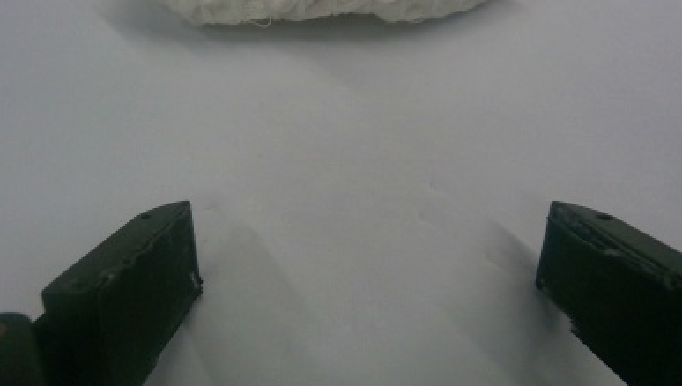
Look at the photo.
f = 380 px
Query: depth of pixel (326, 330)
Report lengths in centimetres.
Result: 9.2 cm.
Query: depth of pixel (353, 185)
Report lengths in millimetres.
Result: 112 mm.
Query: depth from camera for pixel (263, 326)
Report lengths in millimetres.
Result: 93 mm.
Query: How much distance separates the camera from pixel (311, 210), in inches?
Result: 4.2 in.
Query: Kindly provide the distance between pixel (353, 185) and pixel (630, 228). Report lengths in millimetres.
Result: 65 mm.
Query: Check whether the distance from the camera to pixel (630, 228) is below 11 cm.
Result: Yes.
